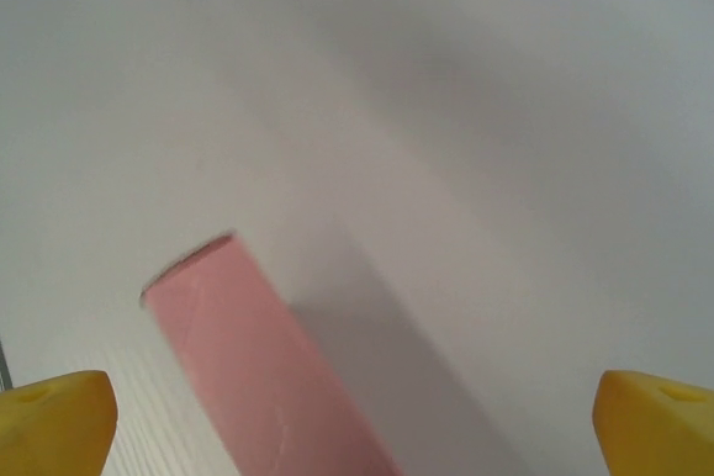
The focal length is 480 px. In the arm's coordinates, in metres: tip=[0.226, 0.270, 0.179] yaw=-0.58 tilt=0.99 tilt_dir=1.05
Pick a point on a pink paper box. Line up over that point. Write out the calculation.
Pink paper box: pixel (301, 445)
Where the gripper would land: (390, 449)
Error right in the picture ≈ -0.024 m
Error up in the picture ≈ -0.005 m
Picture right, in the arm's axes = (cos(yaw), sin(yaw)) = (cos(-0.58), sin(-0.58)) = (0.836, -0.548)
Picture up, in the arm's axes = (-sin(yaw), cos(yaw)) = (0.548, 0.836)
Move = error right × picture right + error up × picture up = -0.024 × (0.836, -0.548) + (-0.005) × (0.548, 0.836) = (-0.023, 0.009) m
Target = tip + move = (0.226, 0.270) + (-0.023, 0.009) = (0.203, 0.279) m
Distance to move = √((-0.023)² + 0.009²) = 0.025 m
Lined up to begin with (within 0.02 m)? 0.025 ≥ 0.02, so no
